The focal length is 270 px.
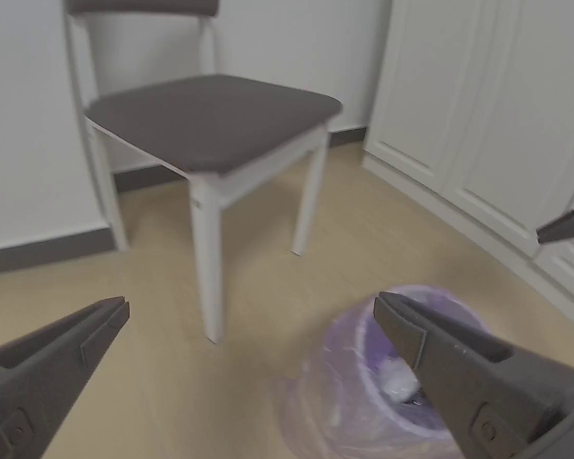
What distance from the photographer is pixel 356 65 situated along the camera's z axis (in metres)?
1.094

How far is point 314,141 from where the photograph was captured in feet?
1.652

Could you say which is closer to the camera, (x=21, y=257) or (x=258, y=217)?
(x=21, y=257)

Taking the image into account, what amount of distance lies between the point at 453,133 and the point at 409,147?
0.189 m

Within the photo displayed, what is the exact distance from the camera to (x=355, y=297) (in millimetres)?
689

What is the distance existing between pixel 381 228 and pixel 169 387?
75.1 centimetres

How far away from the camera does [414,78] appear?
83.8 centimetres

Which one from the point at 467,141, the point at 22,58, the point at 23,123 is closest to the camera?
the point at 22,58

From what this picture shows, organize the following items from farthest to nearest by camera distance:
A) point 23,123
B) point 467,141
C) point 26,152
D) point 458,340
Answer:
1. point 467,141
2. point 26,152
3. point 23,123
4. point 458,340

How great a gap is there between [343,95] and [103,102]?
1.083 m

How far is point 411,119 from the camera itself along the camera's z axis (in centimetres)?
92.1

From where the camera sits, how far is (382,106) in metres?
0.998

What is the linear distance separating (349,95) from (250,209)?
0.776m

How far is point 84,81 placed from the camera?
0.364 meters

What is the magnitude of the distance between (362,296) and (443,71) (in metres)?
0.756

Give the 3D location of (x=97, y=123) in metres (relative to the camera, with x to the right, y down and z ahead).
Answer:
(-0.316, -0.167, 0.354)

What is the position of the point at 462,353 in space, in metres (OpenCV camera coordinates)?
(0.044, 0.032, 0.061)

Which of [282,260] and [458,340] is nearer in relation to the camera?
[458,340]

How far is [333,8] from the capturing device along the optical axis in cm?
84.3

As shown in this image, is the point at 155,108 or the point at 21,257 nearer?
the point at 155,108

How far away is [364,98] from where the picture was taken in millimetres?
1258

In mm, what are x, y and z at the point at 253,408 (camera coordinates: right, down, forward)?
(-50, 334, 465)

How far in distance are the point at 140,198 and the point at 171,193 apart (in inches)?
4.37
